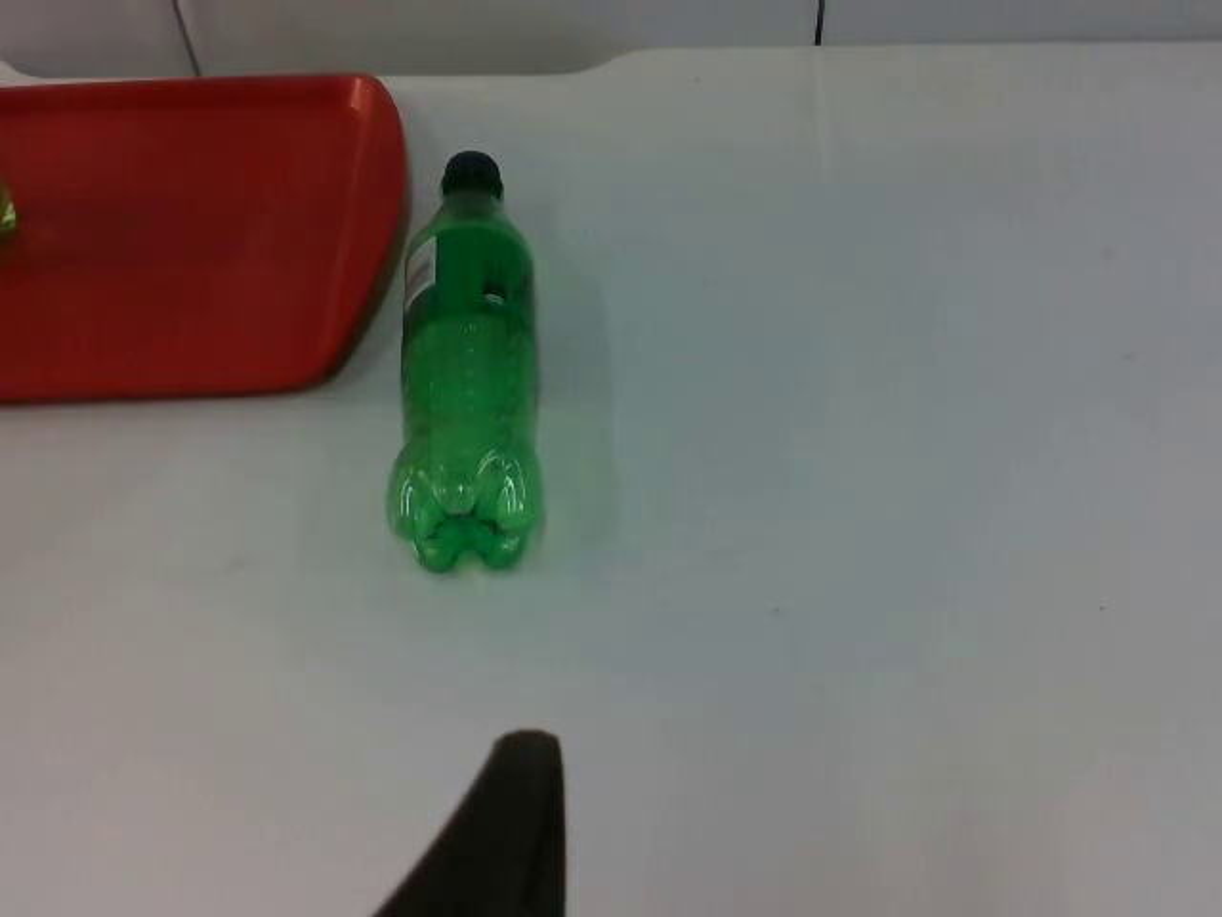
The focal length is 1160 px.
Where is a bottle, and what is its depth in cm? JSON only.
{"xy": [464, 495], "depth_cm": 44.8}
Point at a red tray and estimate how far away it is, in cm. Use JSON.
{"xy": [201, 247], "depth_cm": 61.5}
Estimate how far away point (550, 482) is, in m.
0.510
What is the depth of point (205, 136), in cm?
67.9
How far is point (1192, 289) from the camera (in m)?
0.572
